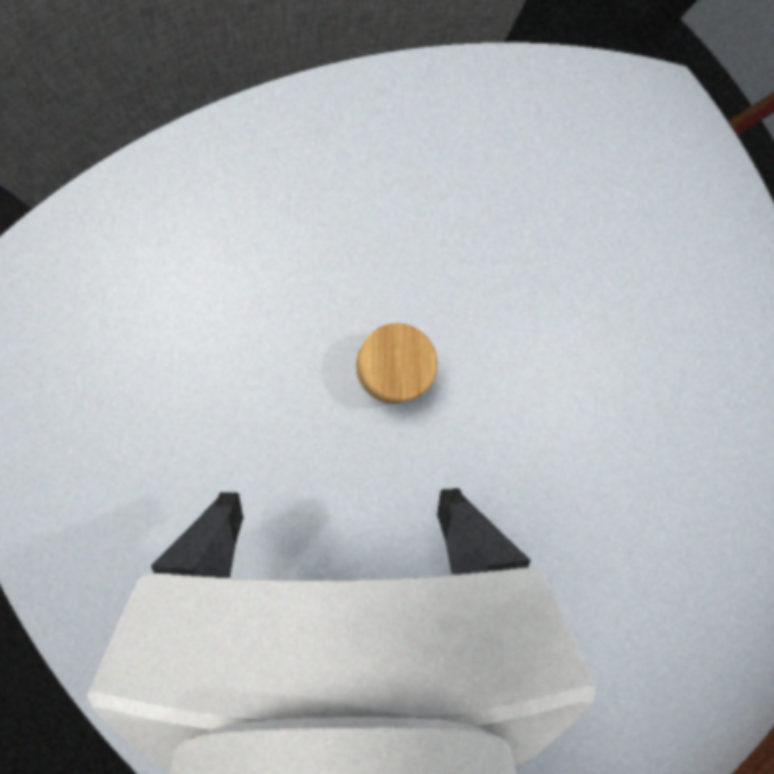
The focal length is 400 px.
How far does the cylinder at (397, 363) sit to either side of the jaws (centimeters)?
right: 2.6 centimeters

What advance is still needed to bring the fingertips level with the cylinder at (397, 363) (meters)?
0.054 meters

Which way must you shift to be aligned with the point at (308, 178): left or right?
left

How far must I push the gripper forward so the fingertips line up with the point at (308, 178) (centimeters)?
11.9 centimeters

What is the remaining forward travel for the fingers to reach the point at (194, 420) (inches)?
2.3 inches

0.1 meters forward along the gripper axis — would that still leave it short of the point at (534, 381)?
no

